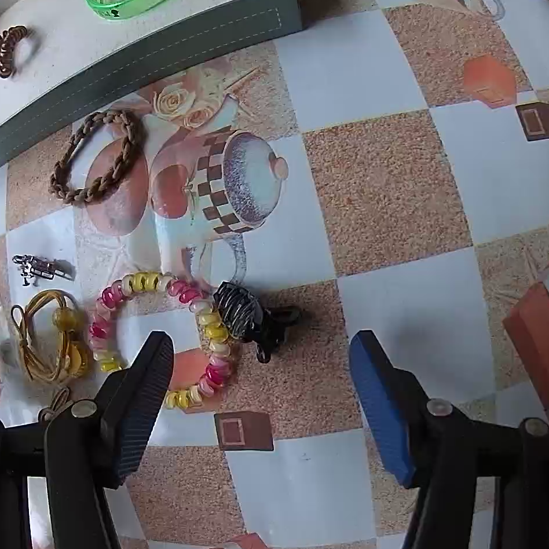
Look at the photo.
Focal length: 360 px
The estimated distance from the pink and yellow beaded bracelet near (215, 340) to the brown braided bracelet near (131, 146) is 105 mm.
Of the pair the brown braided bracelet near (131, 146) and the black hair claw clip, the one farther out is the brown braided bracelet.
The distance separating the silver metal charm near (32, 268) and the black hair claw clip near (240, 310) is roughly 119 mm.
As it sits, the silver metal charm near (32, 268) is 16 mm tall.
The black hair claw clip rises 24 mm from the work surface.
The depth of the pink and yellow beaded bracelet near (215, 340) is 147 mm.
